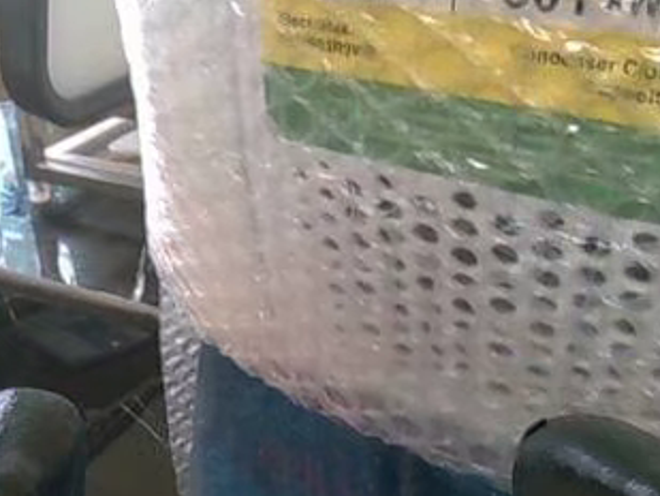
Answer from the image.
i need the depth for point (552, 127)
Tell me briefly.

Point (552, 127) has a depth from the camera of 141 mm.

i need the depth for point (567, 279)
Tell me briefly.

Point (567, 279) has a depth from the camera of 152 mm.

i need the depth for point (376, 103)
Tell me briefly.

Point (376, 103) has a depth from the camera of 156 mm.

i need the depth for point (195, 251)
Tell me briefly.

Point (195, 251) has a depth from the camera of 211 mm.

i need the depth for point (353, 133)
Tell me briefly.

Point (353, 133) has a depth from the camera of 162 mm.

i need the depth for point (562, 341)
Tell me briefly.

Point (562, 341) has a depth from the camera of 159 mm.

